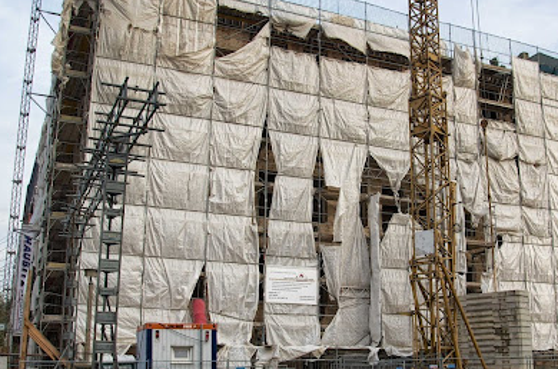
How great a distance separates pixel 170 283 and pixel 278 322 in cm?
462

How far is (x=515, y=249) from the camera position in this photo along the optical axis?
3505 cm

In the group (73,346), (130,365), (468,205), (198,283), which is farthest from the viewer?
(468,205)

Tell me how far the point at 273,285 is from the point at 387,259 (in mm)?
5852

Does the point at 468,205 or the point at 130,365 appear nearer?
the point at 130,365

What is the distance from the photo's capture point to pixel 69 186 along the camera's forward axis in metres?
31.6

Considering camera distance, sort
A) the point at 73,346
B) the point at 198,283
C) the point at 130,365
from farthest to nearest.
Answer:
the point at 198,283 → the point at 73,346 → the point at 130,365

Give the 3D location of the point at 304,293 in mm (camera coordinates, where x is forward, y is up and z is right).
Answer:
(29483, -4491, 1032)

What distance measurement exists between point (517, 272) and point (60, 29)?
23376 mm

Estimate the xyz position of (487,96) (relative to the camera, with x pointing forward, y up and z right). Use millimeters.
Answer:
(39442, 4900, 11559)

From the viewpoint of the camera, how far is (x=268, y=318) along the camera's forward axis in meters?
28.8

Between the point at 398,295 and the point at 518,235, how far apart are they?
8145 millimetres

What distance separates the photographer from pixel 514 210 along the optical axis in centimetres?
3585

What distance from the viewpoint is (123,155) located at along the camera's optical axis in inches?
617

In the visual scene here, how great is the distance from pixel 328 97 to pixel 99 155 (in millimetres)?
16601

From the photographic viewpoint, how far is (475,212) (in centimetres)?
3491

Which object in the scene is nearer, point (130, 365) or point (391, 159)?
point (130, 365)

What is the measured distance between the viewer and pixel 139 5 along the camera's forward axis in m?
29.4

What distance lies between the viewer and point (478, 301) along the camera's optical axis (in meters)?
30.0

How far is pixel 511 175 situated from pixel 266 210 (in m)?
13.6

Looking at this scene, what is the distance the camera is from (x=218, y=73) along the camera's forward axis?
30397 millimetres

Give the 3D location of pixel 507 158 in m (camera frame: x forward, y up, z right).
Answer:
(36.49, 1.38, 11.78)

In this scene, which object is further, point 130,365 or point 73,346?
point 73,346
